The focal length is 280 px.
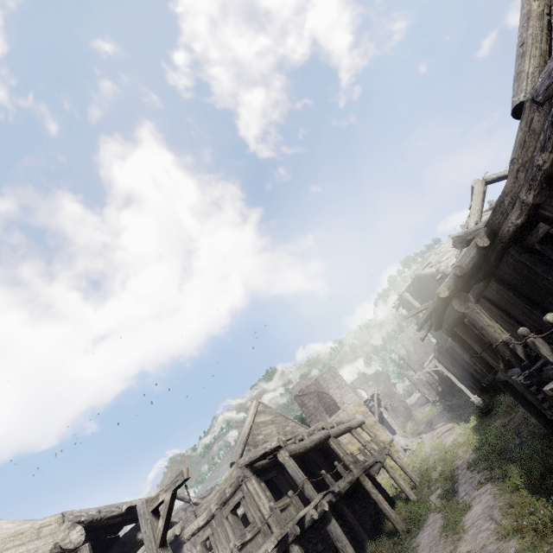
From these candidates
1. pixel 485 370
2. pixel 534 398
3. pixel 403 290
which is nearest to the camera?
pixel 534 398

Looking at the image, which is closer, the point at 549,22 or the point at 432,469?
the point at 549,22

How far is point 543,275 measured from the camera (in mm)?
7488

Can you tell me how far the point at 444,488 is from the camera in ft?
40.1

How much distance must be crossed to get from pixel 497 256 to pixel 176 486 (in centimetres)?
1049

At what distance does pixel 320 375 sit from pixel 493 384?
16126 millimetres

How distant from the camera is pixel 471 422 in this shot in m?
20.9

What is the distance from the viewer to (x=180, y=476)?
5742 mm

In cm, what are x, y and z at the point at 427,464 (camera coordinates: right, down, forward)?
(1063, 1324, 1948)

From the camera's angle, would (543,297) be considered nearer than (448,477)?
Yes

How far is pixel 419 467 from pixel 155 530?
2119cm

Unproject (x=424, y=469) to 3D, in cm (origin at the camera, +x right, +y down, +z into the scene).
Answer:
(1001, 1304, 1867)

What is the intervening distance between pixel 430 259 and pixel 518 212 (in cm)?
2057

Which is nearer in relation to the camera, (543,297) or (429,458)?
(543,297)

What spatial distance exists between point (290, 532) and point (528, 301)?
10238 mm

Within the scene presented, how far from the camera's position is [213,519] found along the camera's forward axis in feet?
40.6

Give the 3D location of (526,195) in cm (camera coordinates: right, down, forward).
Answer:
(528, -171, 584)

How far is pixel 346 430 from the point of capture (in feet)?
57.3

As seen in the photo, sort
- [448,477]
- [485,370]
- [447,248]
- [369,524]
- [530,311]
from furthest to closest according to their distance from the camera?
[447,248], [369,524], [448,477], [485,370], [530,311]

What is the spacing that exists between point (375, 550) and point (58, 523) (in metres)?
12.6

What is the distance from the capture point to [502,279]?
9.33 m

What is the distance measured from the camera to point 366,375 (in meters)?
52.2

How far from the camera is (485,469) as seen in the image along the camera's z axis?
10.6m
